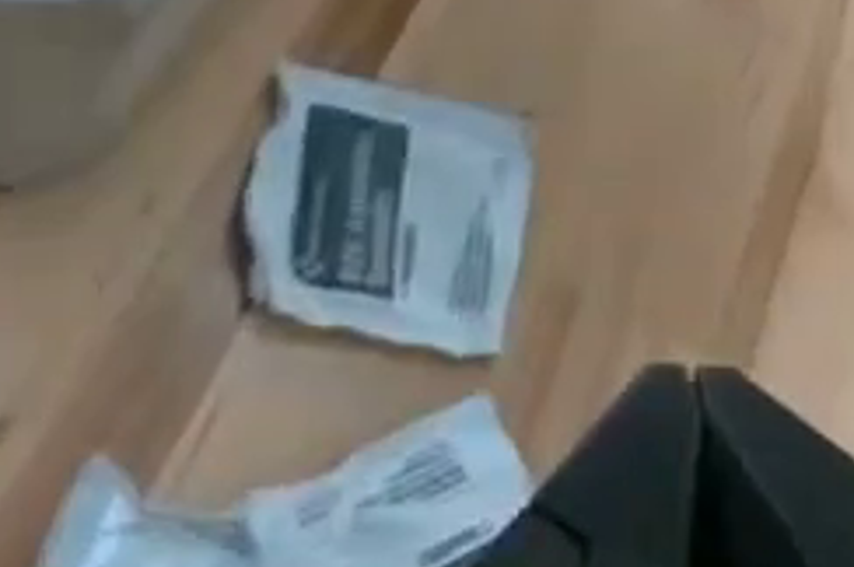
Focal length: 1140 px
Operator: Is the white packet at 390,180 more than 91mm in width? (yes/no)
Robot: no
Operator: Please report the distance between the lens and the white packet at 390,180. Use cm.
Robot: 21.7
